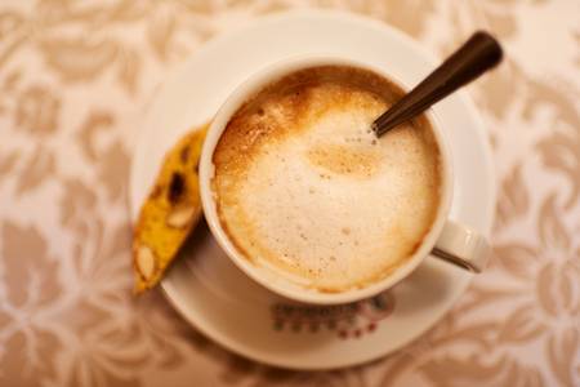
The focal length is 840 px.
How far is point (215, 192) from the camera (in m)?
0.337
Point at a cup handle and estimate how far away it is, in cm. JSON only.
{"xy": [462, 247], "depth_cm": 32.8}
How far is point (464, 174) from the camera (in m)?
0.368
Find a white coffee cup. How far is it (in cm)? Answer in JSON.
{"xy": [432, 241], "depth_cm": 32.1}
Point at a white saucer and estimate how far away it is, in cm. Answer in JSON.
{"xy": [244, 297], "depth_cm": 36.5}
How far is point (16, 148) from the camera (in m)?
0.400
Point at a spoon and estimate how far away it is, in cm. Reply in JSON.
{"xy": [444, 80], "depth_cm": 29.2}
